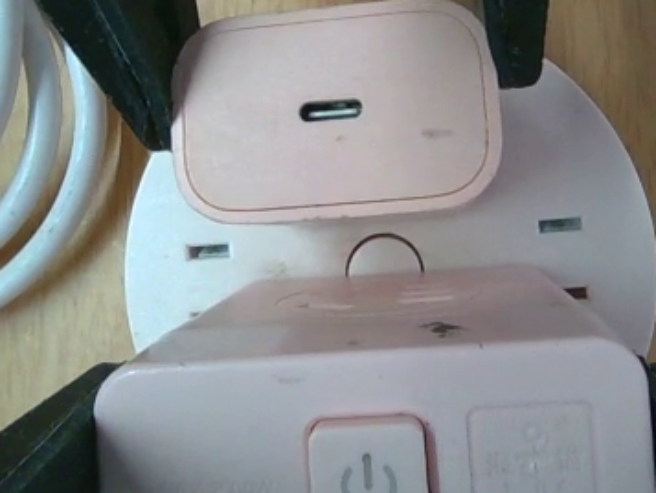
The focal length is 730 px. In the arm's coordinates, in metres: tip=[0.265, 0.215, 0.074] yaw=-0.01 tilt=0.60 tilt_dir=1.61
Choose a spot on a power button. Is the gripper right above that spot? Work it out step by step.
Power button: at (368, 464)
Where the gripper would land: (381, 403)
Error right in the image ≈ 0.000 m
Error up in the image ≈ -0.001 m
Image right, in the arm's axes = (cos(yaw), sin(yaw)) = (cos(-0.01), sin(-0.01)) = (1.000, -0.010)
Image up, in the arm's axes = (-sin(yaw), cos(yaw)) = (0.010, 1.000)
Move = error right × image right + error up × image up = 0.000 × (1.000, -0.010) + (-0.001) × (0.010, 1.000) = (0.000, -0.001) m
Target = tip + move = (0.265, 0.215) + (0.000, -0.001) = (0.265, 0.214) m
Distance to move = √(0.000² + (-0.001)²) = 0.001 m
Lined up (within 0.02 m)? 0.001 < 0.02, so yes
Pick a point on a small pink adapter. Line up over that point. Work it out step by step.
Small pink adapter: at (348, 111)
Where the gripper would land: (381, 403)
Error right in the image ≈ -0.004 m
Error up in the image ≈ 0.038 m
Image right, in the arm's axes = (cos(yaw), sin(yaw)) = (cos(-0.01), sin(-0.01)) = (1.000, -0.010)
Image up, in the arm's axes = (-sin(yaw), cos(yaw)) = (0.010, 1.000)
Move = error right × image right + error up × image up = -0.004 × (1.000, -0.010) + 0.038 × (0.010, 1.000) = (-0.004, 0.038) m
Target = tip + move = (0.265, 0.215) + (-0.004, 0.038) = (0.261, 0.253) m
Distance to move = √((-0.004)² + 0.038²) = 0.038 m
Lined up to begin with (within 0.02 m)? 0.038 ≥ 0.02, so no
